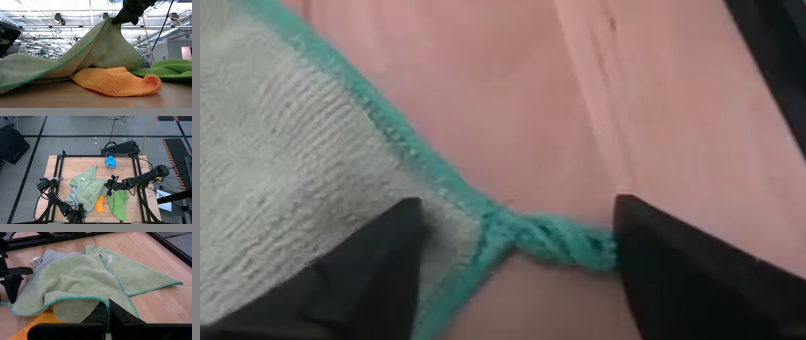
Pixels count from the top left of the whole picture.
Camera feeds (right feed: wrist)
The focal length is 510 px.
(1) How far is the black frame rail at pixel x=784, y=52 from the end effector fingertips (centimetres)? A rough figure will do.
Solution: 7
